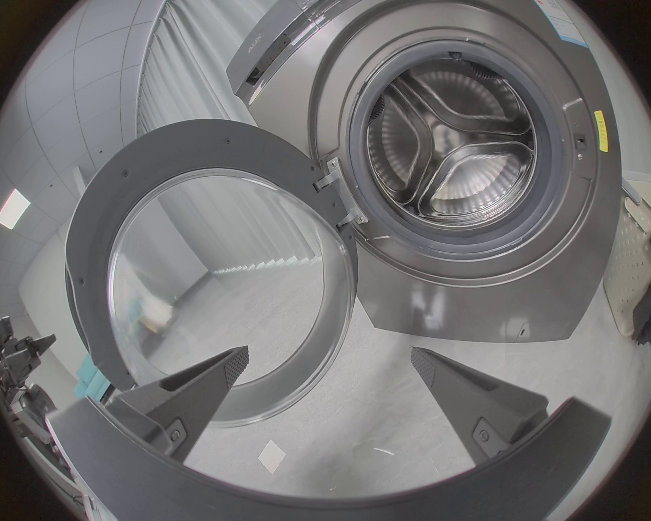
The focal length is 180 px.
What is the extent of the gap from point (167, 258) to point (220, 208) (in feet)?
6.45

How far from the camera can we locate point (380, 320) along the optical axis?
51.9 centimetres

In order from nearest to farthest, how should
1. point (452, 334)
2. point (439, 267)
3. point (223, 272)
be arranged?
point (439, 267)
point (452, 334)
point (223, 272)

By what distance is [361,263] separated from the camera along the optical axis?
406mm

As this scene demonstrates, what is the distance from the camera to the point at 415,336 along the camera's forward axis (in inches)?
19.46

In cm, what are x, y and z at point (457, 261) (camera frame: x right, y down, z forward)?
(23.6, 0.1, 27.1)

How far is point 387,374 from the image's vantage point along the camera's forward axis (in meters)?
0.44

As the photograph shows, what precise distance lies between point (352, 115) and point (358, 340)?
2.097ft

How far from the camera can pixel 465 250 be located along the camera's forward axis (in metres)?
0.26

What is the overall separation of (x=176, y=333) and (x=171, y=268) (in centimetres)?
139.0

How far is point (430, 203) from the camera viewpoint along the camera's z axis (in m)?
0.50

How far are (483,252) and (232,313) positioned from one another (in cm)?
156.9

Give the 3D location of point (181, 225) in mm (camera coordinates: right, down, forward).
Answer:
(-2331, -575, 2343)

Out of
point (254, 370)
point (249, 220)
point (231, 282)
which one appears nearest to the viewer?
point (254, 370)

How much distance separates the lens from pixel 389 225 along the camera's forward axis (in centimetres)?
31.5

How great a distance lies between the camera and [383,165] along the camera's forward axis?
0.51 metres

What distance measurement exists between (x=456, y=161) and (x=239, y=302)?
5.467ft

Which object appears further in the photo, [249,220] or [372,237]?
[249,220]

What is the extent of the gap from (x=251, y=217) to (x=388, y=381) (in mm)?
1455

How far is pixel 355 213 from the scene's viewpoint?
326 millimetres

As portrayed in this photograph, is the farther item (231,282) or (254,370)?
(231,282)

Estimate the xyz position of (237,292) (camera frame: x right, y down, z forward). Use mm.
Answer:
(-886, 323, 1655)

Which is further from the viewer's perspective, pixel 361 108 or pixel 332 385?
pixel 332 385
